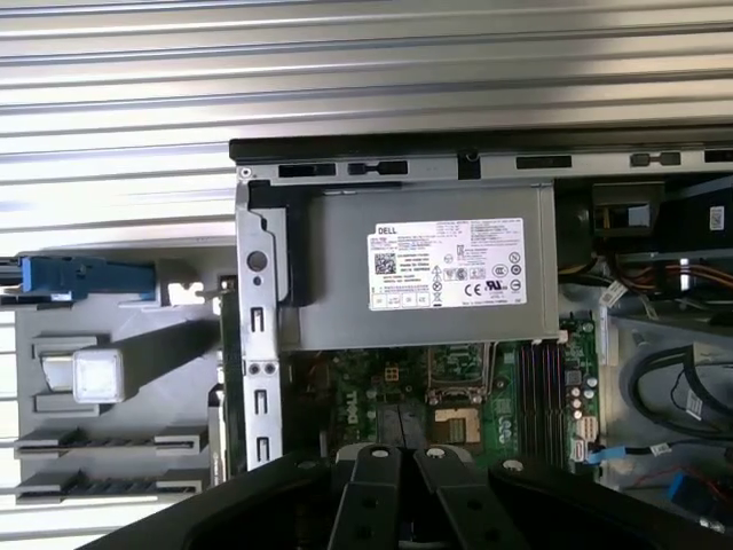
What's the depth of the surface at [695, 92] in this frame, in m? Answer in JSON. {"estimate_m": 0.377}
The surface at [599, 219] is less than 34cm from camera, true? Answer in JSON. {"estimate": true}
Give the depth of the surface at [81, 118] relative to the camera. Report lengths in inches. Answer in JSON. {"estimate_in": 14.7}
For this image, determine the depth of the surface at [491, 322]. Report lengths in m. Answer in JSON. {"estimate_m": 0.225}
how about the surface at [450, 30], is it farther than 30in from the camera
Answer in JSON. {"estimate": false}
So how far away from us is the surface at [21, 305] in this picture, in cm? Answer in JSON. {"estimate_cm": 33.4}
